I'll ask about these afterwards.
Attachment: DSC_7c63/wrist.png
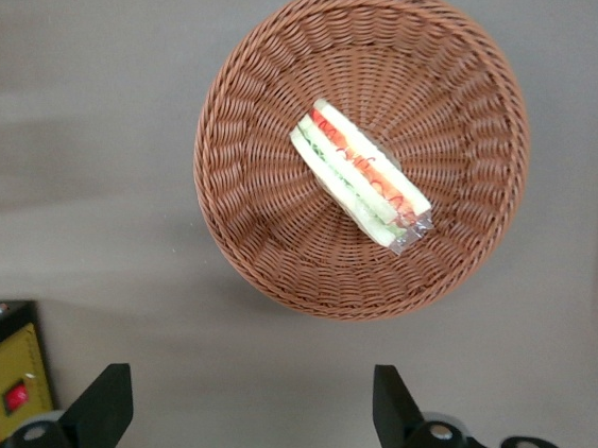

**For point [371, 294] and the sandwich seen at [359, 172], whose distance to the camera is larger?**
point [371, 294]

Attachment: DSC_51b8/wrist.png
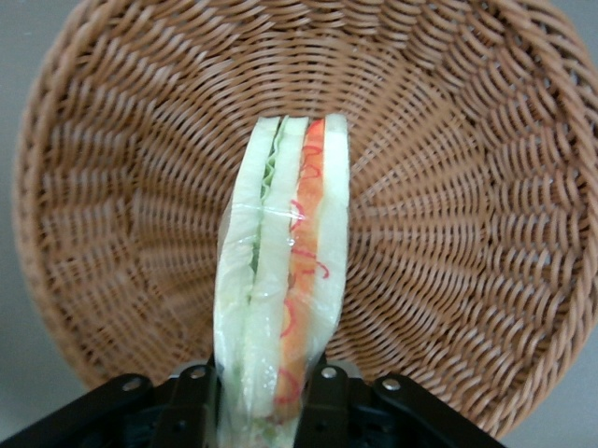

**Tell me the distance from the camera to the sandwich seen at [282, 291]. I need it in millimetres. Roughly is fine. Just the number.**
130

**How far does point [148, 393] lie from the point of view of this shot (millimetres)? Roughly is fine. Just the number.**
111

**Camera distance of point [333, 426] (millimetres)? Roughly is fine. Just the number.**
86

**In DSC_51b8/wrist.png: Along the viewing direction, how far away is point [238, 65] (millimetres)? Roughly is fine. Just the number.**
200

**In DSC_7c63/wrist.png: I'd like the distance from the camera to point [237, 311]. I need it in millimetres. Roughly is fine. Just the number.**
458

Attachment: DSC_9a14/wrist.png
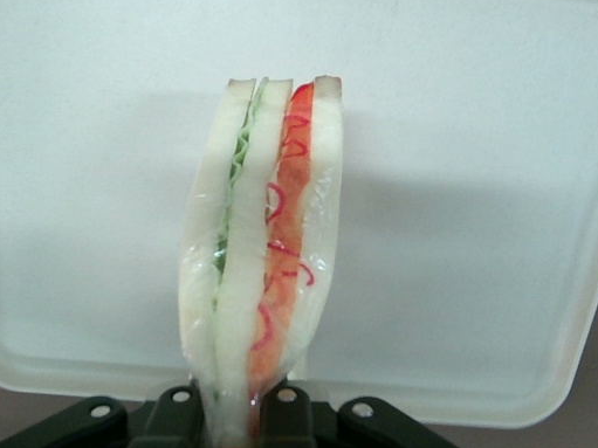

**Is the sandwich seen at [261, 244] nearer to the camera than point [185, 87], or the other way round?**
sandwich seen at [261, 244]

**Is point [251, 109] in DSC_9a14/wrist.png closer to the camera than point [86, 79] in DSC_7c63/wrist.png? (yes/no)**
Yes.

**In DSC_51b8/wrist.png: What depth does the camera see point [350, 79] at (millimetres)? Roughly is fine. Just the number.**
198

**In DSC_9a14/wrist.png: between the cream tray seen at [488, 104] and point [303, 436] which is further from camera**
cream tray seen at [488, 104]

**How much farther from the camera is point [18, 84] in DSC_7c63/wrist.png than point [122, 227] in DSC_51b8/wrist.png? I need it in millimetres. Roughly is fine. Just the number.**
185

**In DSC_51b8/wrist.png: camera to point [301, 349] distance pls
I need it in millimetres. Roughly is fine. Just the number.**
124

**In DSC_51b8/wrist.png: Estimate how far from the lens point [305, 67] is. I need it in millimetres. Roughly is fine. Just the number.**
197

